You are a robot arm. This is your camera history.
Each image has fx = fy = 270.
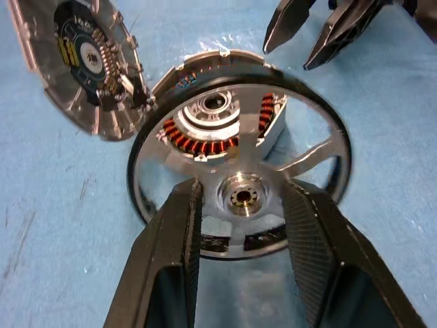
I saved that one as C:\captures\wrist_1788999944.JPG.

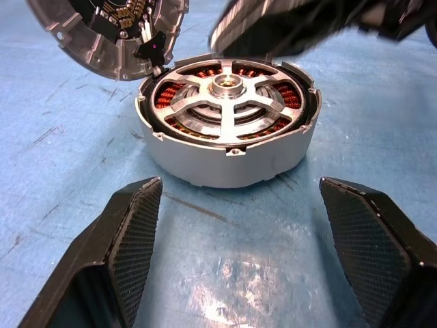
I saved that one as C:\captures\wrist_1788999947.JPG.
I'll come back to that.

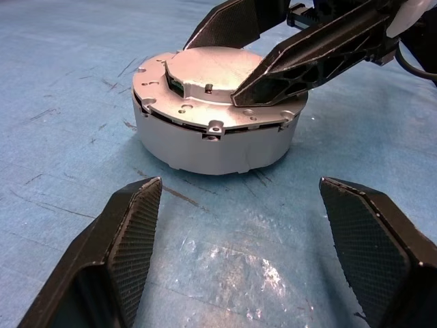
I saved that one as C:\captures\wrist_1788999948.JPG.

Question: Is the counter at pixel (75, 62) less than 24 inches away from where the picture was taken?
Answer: yes

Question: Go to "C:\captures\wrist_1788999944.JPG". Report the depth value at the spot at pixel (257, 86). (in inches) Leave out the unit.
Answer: 3.5

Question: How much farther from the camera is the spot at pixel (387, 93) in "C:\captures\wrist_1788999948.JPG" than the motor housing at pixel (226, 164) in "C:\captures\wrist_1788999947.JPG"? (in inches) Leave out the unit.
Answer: 4.8

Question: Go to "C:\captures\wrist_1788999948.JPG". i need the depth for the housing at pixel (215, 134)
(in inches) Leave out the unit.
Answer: 4.6

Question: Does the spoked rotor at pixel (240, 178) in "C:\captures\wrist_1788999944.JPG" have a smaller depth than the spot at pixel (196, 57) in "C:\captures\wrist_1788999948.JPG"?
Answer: yes

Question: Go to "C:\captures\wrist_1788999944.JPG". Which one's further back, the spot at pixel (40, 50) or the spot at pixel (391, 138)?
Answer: spot at pixel (391, 138)

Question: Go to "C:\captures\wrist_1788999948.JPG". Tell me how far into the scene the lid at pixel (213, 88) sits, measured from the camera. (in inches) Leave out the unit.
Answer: 4.8

